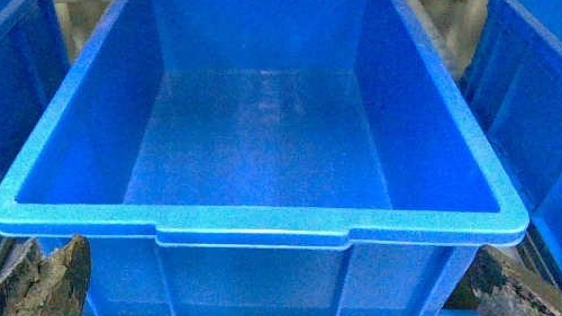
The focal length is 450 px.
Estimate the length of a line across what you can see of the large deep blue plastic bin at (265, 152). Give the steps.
Actual size ~ 34.7 cm
Opposite edges: (25, 146), (489, 146)
Size in pixels = 489 - 25 = 464 px
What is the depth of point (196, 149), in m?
0.606
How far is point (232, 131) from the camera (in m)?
0.636
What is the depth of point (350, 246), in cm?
30.0
